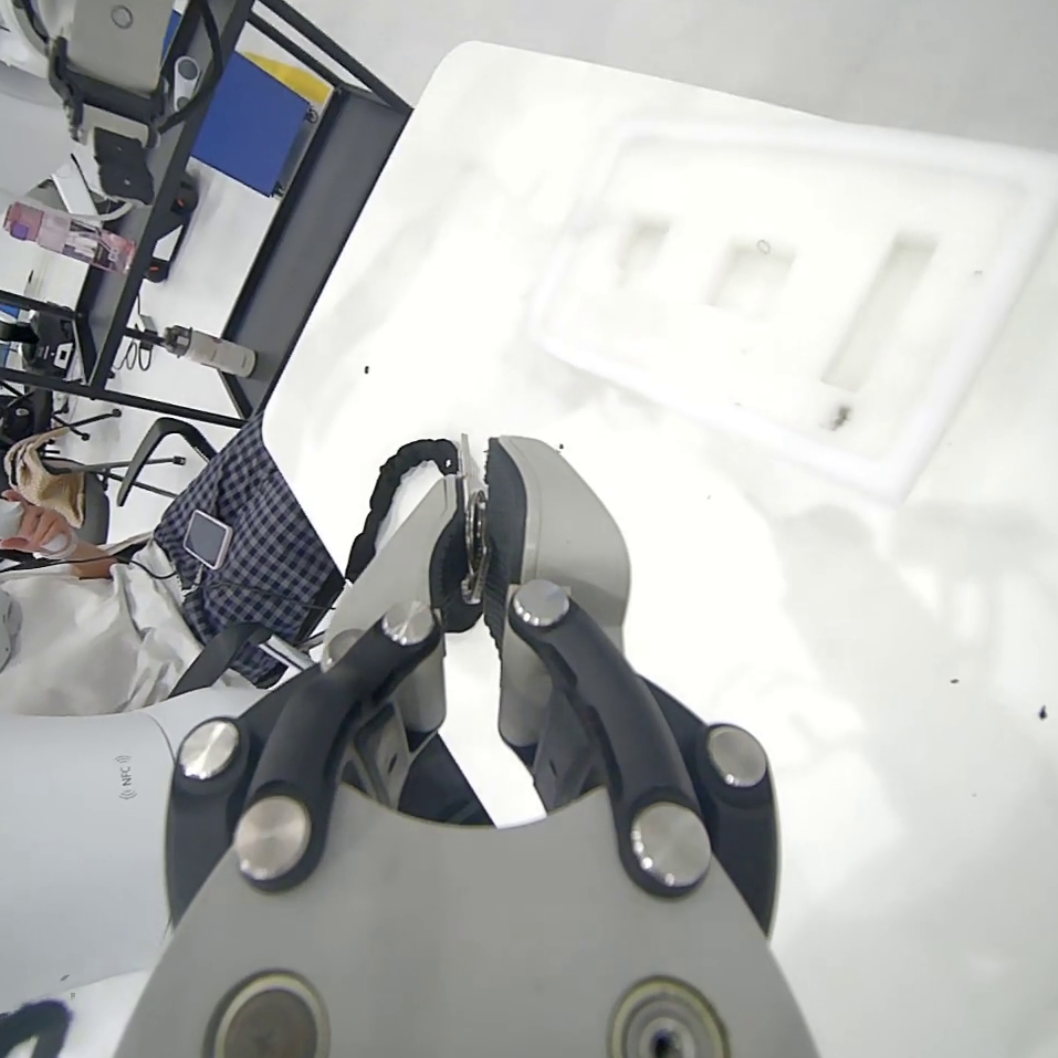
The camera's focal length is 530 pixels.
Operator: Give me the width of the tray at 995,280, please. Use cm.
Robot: 21 cm
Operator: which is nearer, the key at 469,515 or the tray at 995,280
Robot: the key
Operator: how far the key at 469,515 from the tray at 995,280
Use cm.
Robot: 34 cm
